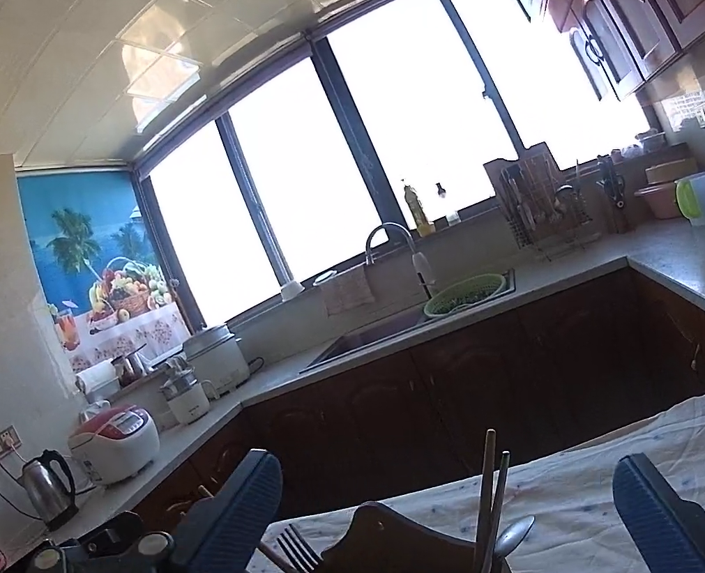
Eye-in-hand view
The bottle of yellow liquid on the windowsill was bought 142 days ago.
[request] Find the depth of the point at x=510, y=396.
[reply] approximately 1.21 m
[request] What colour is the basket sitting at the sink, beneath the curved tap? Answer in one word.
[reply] Green
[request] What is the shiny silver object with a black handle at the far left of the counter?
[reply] An electric kettle
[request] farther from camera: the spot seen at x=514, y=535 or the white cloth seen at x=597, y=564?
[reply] the white cloth
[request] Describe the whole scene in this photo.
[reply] This is a tilted view of a kitchen with dark wooden cabinets, a light countertop and a row of bright windows above the sink. Small appliances stand on the left near a tropical beach and fruit picture, while knives and cutting boards are kept on the right. In the foreground, two dark gripper fingers frame some utensils in front of a pale patterned cloth.
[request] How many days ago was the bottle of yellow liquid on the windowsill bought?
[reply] 142 days ago
